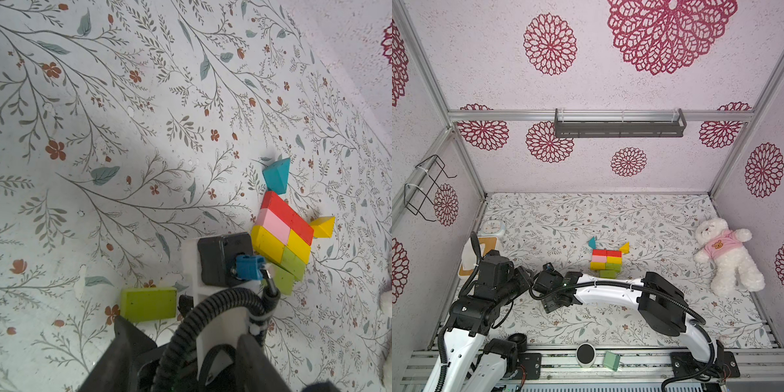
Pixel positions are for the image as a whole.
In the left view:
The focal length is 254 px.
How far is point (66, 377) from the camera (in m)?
0.225
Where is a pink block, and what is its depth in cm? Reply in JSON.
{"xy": [281, 235], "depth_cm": 38.7}
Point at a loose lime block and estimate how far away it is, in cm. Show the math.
Pixel: (148, 303)
Edges: (120, 306), (176, 304)
Size in the image = sqrt((176 - 120)^2 + (306 - 304)^2) = 56 px
Real size ≈ 6.0 cm
Depth = focal length * real size / size in the image = 254 * 6.0 / 56 = 27.2 cm
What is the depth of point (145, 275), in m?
0.273
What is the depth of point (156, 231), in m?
0.287
